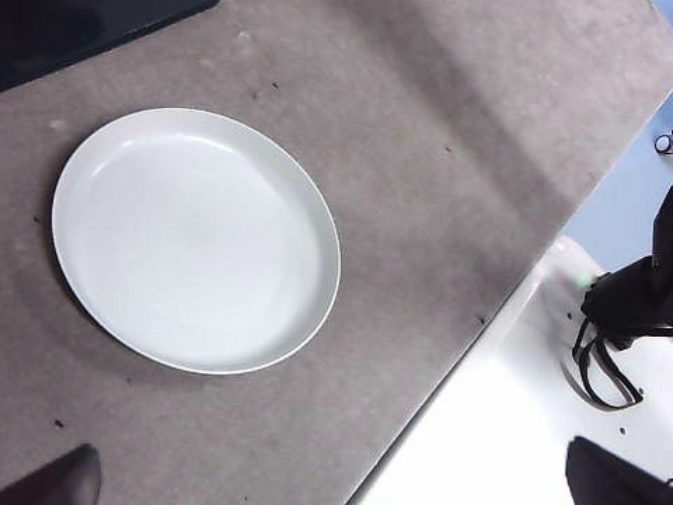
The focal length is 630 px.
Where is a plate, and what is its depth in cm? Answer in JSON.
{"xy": [201, 234], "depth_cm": 42.3}
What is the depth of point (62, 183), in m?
0.381
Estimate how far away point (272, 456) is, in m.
0.396
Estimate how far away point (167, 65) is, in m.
0.464
